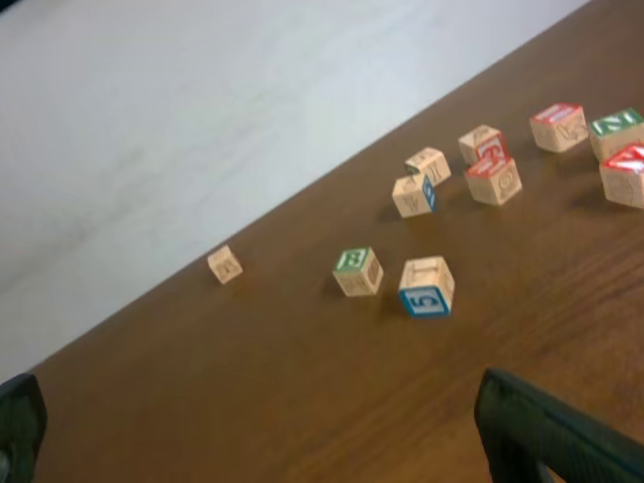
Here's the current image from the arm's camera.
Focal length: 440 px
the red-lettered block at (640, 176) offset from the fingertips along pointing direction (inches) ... 8.4
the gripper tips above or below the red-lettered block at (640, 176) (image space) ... below
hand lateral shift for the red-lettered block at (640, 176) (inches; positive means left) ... -10.0
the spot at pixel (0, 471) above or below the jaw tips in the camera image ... below
